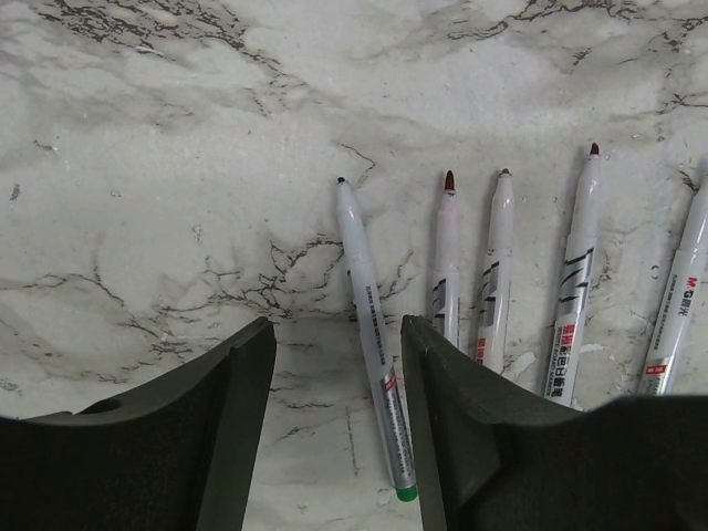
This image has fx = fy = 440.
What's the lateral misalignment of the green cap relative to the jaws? 2.7 centimetres right.
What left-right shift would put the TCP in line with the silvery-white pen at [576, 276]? 8.8 centimetres right.
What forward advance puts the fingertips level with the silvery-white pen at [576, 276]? 1.9 centimetres.
